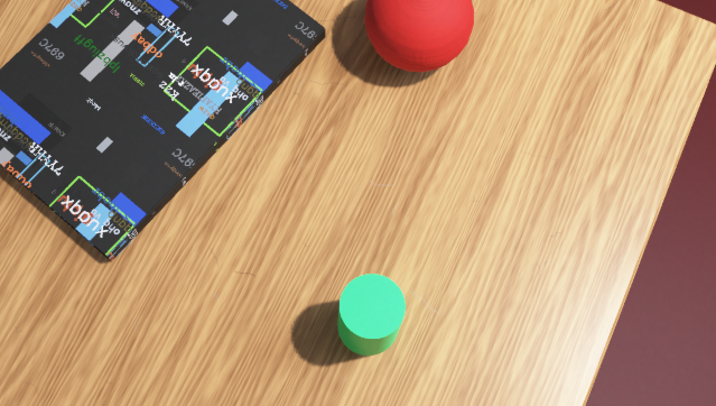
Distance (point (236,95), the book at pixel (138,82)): 6.2 centimeters.
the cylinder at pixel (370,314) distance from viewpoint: 57.2 centimeters.
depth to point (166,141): 64.0 centimeters.
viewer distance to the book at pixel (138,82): 65.2 centimeters.
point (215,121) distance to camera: 64.6 centimeters.
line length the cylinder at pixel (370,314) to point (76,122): 22.0 centimeters.
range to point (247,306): 62.3 centimeters.
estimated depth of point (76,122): 64.2 centimeters.
